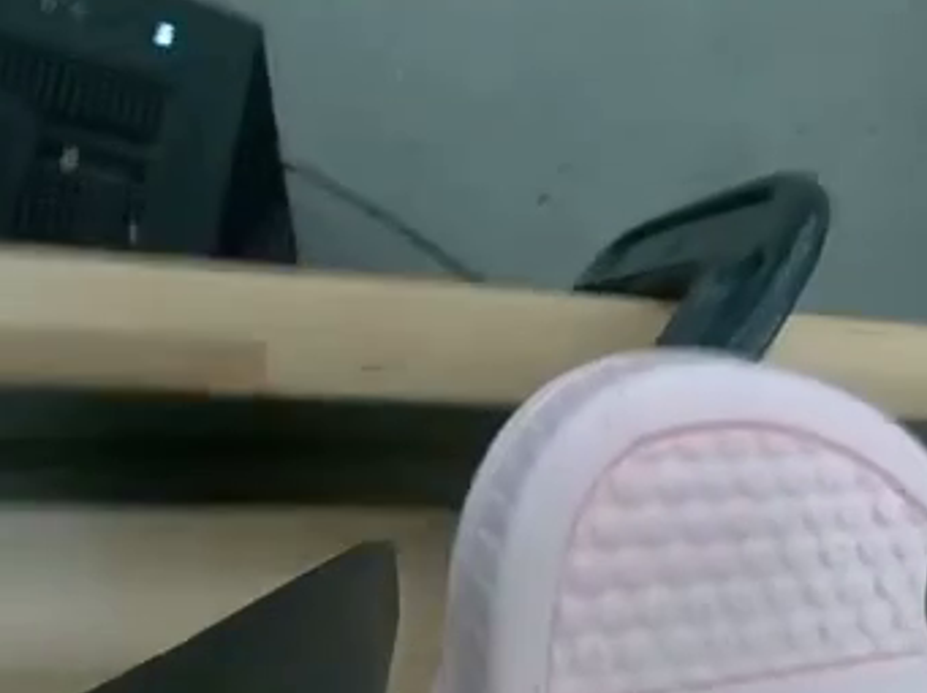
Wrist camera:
In the gripper's frame, the white slide seen at (x=724, y=577) sits relative to its pointing line, up or down, at 4 mm down.
The side offset from the fingertips to the white slide seen at (x=724, y=577) works out to 7 mm to the right.
Looking through the camera, the white slide seen at (x=724, y=577) is about 114 mm away.
